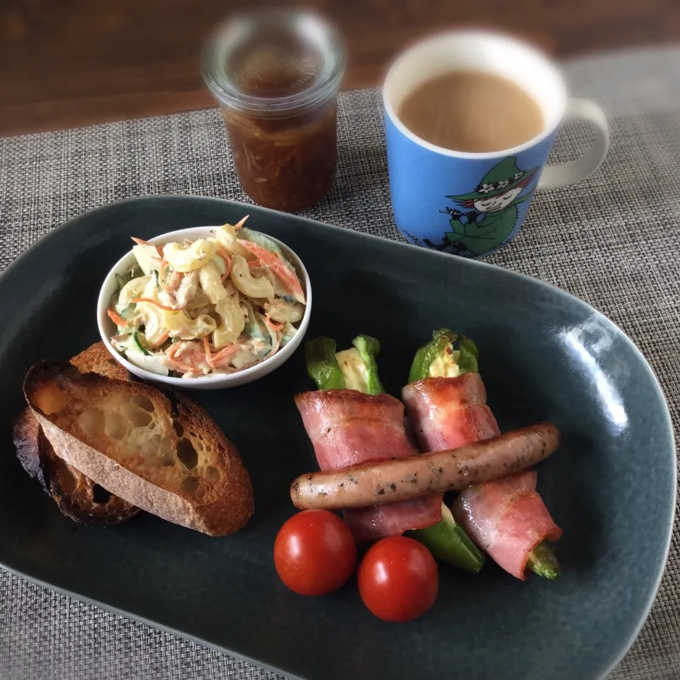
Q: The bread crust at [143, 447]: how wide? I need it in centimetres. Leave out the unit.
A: 4.5
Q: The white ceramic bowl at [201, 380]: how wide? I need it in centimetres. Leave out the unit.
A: 8.6
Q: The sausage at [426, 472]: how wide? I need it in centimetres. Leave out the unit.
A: 1.5
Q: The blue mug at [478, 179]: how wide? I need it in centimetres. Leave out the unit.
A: 8.7
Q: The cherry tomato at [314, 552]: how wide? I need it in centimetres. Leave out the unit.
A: 3.1
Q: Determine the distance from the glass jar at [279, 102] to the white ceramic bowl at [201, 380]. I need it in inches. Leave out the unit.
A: 4.8
